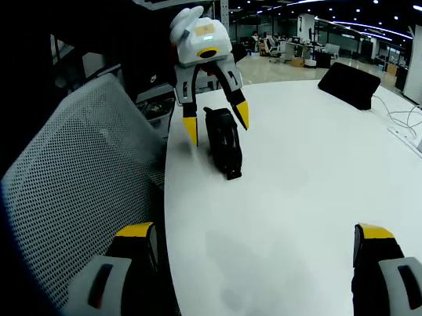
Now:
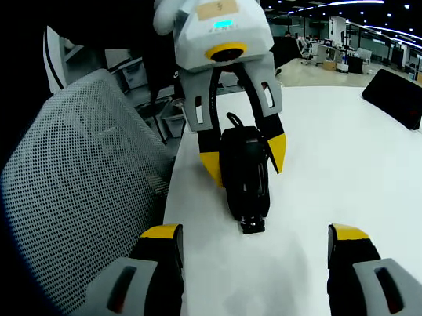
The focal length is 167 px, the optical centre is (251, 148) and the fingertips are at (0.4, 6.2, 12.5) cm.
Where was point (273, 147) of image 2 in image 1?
[239, 109]
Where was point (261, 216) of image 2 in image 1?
[238, 164]
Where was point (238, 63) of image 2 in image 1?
[212, 61]
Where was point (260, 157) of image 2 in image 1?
[232, 123]
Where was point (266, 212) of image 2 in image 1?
[240, 163]
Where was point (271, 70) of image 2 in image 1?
[232, 64]
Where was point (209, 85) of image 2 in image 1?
[192, 75]
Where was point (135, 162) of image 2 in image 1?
[134, 151]
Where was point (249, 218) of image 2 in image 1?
[229, 167]
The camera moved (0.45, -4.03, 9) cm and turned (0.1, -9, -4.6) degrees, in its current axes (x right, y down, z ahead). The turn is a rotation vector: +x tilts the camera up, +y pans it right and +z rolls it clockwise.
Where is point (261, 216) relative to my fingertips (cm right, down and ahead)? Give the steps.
Same point in image 1: (238, 164)
Lens distortion: too large to triangulate
Depth ≈ 16.9 cm
Right of the camera ≈ 1.1 cm
Down from the camera ≈ 7.2 cm
From the fingertips = (right, down, depth) − fingertips = (1.1, 7.2, 16.9) − (0.4, 6.2, 12.5) = (0.7, 1.0, 4.4) cm
Would the fingertips close on that exact spot? no
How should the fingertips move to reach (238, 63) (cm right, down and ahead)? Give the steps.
Same point in image 1: (212, 61)
Lens distortion: too large to triangulate
Depth ≈ 14.2 cm
Right of the camera ≈ -1.3 cm
Down from the camera ≈ -8.1 cm
From the fingertips = (right, down, depth) − fingertips = (-1.3, -8.1, 14.2) − (0.4, 6.2, 12.5) = (-1.7, -14.3, 1.7) cm
Would the fingertips close on that exact spot? no
